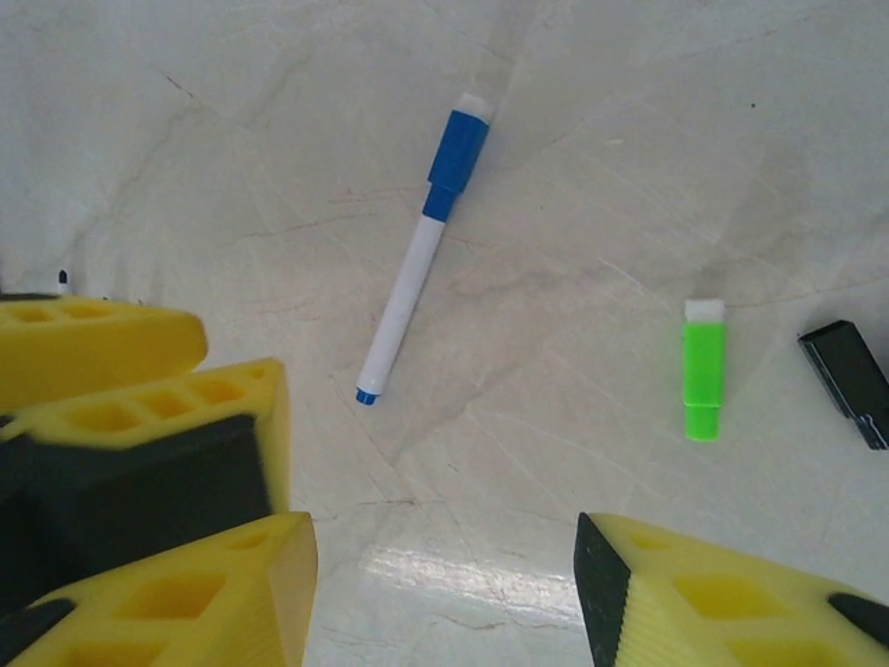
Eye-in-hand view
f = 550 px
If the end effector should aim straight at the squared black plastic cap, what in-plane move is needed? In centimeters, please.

10.6 right; 0.5 up

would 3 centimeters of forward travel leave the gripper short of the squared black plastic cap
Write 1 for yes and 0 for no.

1

